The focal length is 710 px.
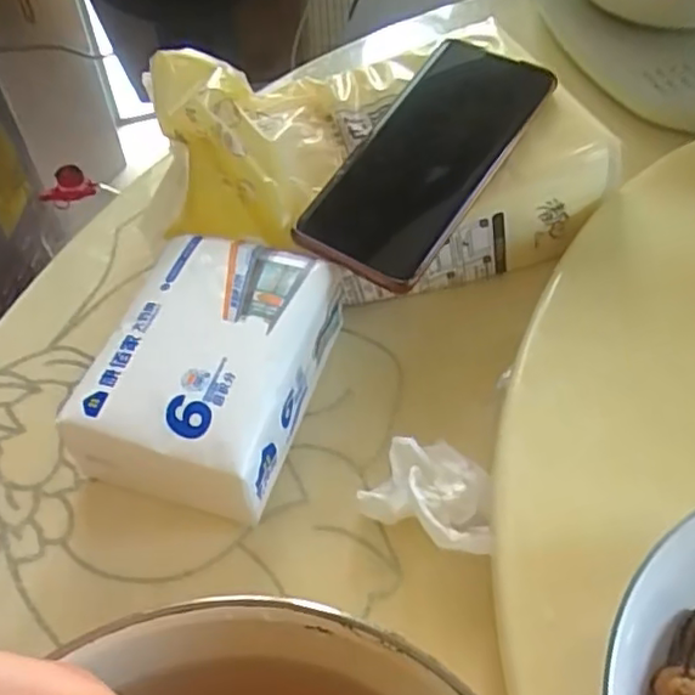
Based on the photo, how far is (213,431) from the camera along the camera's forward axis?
307mm

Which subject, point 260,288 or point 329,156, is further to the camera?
point 329,156

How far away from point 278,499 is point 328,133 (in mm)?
209

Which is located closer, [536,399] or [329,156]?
[536,399]

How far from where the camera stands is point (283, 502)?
34.9 cm

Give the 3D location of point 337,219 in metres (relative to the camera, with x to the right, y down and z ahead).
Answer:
(-0.006, -0.069, 0.384)

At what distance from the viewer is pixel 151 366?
0.328 meters

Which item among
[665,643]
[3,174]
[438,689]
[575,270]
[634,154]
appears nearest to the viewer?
[438,689]

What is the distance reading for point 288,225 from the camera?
0.382 meters

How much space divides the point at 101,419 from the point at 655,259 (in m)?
0.290

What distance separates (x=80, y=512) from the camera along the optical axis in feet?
1.133

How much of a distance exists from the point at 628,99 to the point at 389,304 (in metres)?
0.247

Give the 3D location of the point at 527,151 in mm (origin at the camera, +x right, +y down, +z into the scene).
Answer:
(96, -105, 381)

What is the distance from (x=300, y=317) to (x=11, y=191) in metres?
0.924

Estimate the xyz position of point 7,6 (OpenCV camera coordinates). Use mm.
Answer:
(-526, -528, 1107)

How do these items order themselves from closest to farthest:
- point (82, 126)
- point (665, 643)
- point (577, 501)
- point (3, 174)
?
1. point (665, 643)
2. point (577, 501)
3. point (3, 174)
4. point (82, 126)

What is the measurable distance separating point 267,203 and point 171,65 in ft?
0.331

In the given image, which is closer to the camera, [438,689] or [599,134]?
[438,689]

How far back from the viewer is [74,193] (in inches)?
38.63

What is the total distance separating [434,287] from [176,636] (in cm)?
24.8

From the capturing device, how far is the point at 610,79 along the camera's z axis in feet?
1.672

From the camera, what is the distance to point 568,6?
567mm

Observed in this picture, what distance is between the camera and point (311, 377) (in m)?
0.366
